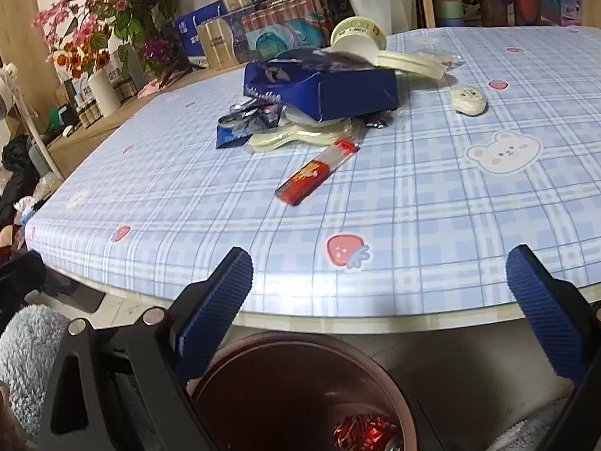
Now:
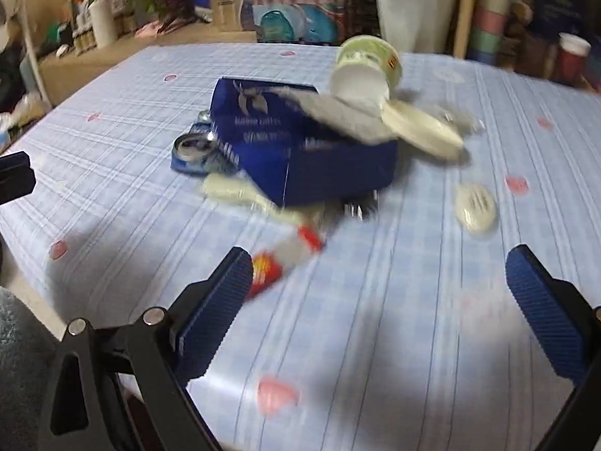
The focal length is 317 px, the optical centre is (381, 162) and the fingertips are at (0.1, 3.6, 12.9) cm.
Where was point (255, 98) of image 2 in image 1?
[277, 72]
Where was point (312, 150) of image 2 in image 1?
[336, 71]
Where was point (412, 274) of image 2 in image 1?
[431, 146]
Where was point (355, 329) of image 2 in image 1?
[397, 186]
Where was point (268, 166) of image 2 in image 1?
[305, 89]
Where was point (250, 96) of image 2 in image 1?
[273, 71]
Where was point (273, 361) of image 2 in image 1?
[336, 226]
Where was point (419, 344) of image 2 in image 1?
[451, 183]
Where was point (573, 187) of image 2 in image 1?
[548, 80]
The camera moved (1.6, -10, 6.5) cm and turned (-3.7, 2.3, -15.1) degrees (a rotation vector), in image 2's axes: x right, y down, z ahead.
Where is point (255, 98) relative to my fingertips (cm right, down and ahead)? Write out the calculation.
Match in image 1: (277, 72)
Lens distortion: too large to triangulate
Depth by eye: about 26.1 cm
Right of the camera: about -11.2 cm
Down from the camera: about -5.6 cm
From the fingertips = (right, down, depth) - fingertips = (-11.2, -5.6, 26.1) - (0.1, 3.6, 12.9) = (-11.3, -9.2, 13.2) cm
Is that point where the fingertips would close? no
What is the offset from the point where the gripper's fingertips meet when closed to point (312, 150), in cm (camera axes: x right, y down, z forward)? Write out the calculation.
Match in image 1: (336, 71)
Lens distortion: small
With the camera's turn undone = (336, 71) rotated by (3.7, -2.3, 15.1) degrees = (351, 37)
Parallax in y = 37 - 150 = -113 px
Pixels from centre = 37 - 162 = -125 px
Depth = (focal length * move down - pixels from centre * move ahead) / parallax = (317 * (-10) - (-125) * 6.5) / (-113) = (-3170 - (-812.5)) / (-113) = -2357.5 / (-113) = 20.9 cm
Right of the camera = (x - centre x) * depth / focal length = (312 - 381) * 20.9 / 317 = -4.5 cm
Down from the camera = (y - centre y) * depth / focal length = (150 - 162) * 20.9 / 317 = -0.8 cm
From the fingertips = (right, down, depth) - fingertips = (-4.5, -0.8, 20.9) - (0.1, 3.6, 12.9) = (-4.6, -4.4, 8.0) cm
Is that point where the fingertips would close? no
